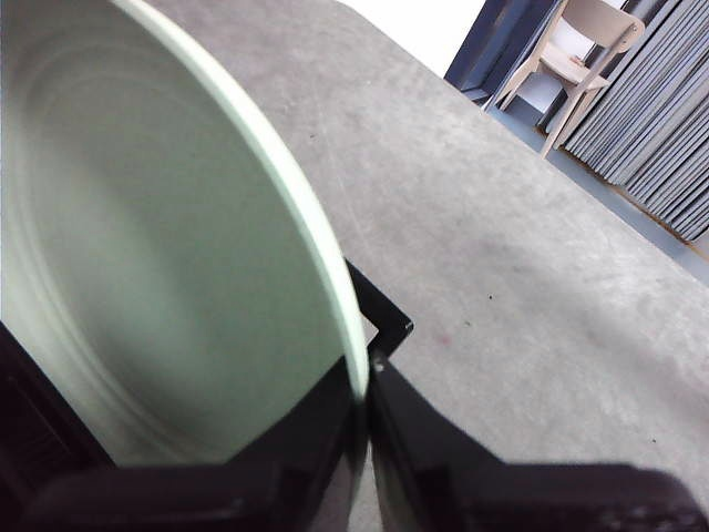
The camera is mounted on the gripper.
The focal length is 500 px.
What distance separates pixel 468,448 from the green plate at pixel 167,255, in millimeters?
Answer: About 111 mm.
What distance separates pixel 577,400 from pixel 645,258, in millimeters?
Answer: About 347 mm.
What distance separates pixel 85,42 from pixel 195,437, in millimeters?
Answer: About 132 mm.
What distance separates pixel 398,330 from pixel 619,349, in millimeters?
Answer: About 335 mm.
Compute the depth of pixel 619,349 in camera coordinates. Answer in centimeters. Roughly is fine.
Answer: About 51 cm.
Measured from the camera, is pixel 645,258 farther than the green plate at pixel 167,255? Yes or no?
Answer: Yes.
